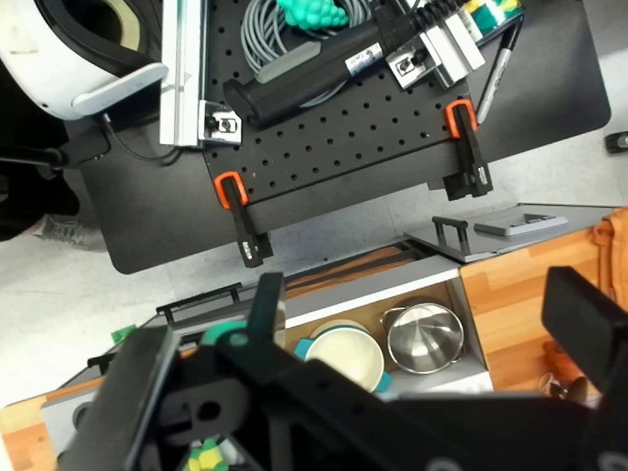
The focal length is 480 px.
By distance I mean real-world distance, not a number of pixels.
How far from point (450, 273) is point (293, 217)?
30.8 centimetres

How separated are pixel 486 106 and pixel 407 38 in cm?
12.6

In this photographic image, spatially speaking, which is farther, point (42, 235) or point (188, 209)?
point (42, 235)

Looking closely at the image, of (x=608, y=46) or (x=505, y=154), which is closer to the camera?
(x=505, y=154)

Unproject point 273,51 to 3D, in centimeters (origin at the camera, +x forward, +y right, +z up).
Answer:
(53.5, -4.5, 20.4)

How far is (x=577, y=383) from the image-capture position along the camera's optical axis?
69.2 centimetres

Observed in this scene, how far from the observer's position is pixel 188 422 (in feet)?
0.347

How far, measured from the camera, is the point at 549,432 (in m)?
0.082

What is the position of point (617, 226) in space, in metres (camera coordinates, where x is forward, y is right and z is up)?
(0.661, 0.431, 0.014)

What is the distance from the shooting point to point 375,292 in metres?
0.774

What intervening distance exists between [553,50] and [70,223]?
44.65 inches

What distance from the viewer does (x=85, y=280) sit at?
1.315 m

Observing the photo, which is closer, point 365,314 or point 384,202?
point 365,314

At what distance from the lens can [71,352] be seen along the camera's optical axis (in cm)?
133.2

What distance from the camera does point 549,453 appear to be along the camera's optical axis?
77 mm

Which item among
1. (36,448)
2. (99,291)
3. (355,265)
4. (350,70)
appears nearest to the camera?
(350,70)

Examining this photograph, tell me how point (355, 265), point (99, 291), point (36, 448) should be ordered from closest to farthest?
1. point (36, 448)
2. point (355, 265)
3. point (99, 291)

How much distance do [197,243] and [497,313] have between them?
1.463ft

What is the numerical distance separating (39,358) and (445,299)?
1.125m

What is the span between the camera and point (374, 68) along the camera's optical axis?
1.778 feet

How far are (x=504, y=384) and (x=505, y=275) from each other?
0.551ft

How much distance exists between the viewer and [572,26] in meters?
0.542

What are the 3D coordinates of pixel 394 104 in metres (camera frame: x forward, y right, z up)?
(0.548, 0.093, 0.150)
